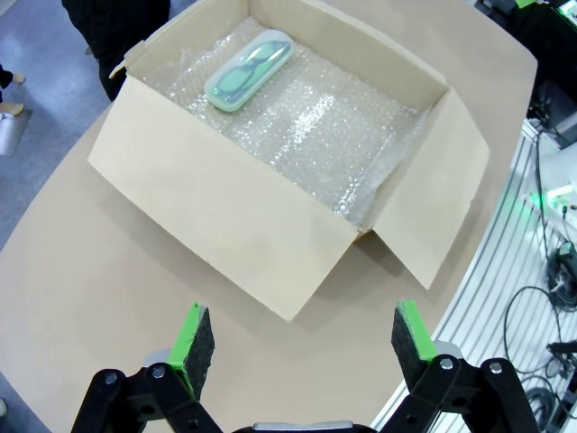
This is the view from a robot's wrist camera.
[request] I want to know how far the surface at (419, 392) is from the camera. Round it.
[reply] The camera is 0.08 m from the surface at (419, 392).
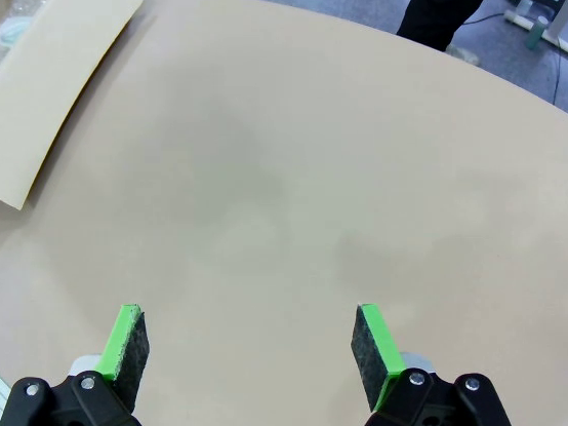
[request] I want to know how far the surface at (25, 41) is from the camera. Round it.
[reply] The camera is 0.35 m from the surface at (25, 41).
